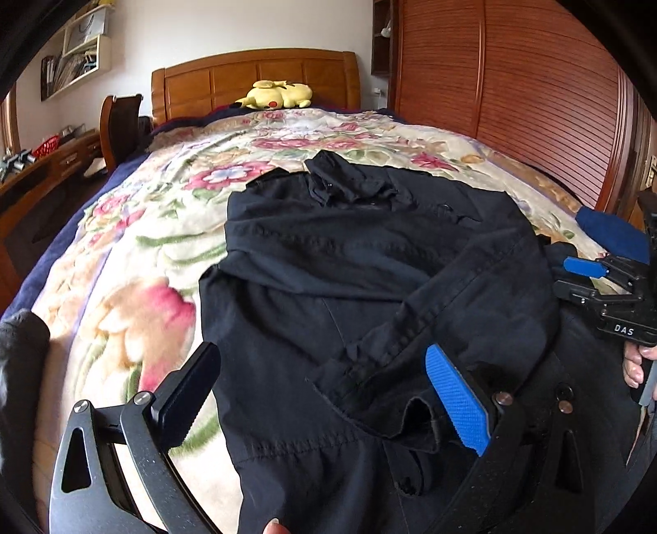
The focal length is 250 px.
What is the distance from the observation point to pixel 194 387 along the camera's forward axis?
0.081m

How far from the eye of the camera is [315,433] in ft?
0.427

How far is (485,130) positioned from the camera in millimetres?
829

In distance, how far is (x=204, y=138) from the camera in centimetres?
91.7

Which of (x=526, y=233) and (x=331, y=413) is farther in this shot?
(x=526, y=233)

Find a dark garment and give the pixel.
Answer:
[21, 353]

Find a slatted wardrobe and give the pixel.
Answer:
(513, 90)

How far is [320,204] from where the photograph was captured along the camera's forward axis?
1.167ft

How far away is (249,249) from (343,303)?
0.107m

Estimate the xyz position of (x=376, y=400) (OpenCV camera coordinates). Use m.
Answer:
(0.036, 0.082, 0.151)

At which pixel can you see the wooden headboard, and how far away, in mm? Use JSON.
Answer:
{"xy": [251, 78], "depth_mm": 1243}

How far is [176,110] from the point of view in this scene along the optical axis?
1179mm

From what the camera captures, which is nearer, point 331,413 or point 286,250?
point 331,413

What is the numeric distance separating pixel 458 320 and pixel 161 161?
0.962 meters

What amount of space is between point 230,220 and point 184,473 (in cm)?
27.3

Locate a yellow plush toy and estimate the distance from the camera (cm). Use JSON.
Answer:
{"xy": [279, 95], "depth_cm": 121.6}

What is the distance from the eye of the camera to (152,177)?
22.43 inches

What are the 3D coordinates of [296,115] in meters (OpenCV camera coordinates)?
(-0.140, -0.895, 1.209)

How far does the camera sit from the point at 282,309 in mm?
212

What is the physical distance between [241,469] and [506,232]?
0.356 metres

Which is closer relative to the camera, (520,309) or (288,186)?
(520,309)

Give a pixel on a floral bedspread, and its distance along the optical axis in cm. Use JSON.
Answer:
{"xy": [136, 255], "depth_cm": 28.4}

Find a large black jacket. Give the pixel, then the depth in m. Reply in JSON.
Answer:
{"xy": [349, 263], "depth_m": 0.263}
